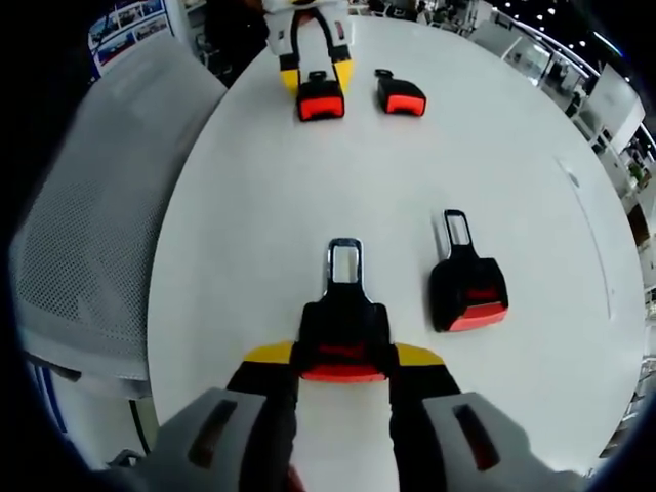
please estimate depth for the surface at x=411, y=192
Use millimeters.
169 mm

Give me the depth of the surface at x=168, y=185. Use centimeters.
20.6 cm

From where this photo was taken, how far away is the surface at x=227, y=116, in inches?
9.1 in

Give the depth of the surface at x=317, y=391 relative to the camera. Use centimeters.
11.7 cm

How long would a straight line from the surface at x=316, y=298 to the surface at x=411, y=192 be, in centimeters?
11.5 cm

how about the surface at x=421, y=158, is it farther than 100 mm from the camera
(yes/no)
Yes

